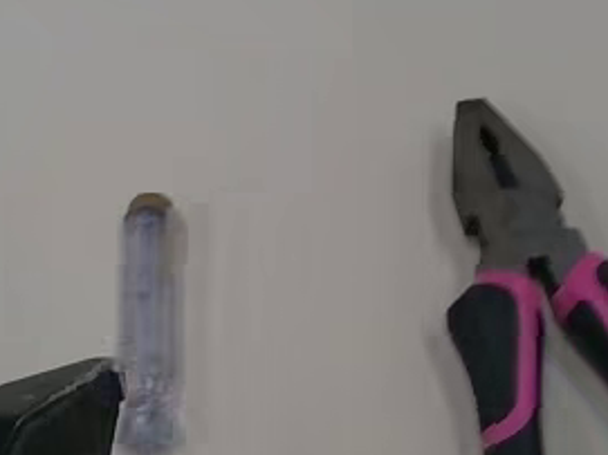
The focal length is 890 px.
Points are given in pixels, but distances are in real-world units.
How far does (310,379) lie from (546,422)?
0.057 metres

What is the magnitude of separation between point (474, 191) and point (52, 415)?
0.525 ft

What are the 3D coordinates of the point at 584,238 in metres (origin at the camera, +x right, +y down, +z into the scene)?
(0.073, 0.003, 0.229)

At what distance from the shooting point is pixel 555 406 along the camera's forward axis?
203 mm

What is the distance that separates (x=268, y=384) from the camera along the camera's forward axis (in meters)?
0.219

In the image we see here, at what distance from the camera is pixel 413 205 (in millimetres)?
245

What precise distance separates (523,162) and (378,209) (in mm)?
42

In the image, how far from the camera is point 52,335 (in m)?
0.233

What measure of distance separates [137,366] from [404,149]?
97 millimetres

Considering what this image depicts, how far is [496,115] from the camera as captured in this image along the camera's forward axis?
237 millimetres

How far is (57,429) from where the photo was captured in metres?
0.080

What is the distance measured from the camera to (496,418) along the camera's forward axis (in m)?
0.184

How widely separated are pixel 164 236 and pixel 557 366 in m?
0.109

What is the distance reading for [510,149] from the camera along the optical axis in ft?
0.751

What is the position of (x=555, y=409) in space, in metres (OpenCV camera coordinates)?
(0.059, 0.042, 0.203)

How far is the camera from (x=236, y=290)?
9.33 inches

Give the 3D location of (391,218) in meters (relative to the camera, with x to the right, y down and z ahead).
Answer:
(0.024, -0.002, 0.244)
